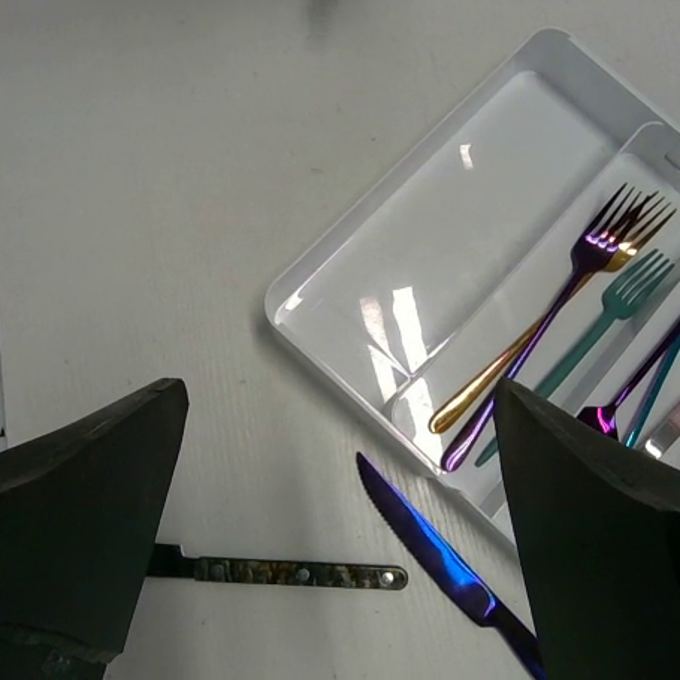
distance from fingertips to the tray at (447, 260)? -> 24.0cm
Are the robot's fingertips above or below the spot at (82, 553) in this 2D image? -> Above
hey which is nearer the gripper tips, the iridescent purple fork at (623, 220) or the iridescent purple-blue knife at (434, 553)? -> The iridescent purple-blue knife
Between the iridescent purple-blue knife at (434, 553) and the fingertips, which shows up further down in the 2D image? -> The iridescent purple-blue knife at (434, 553)
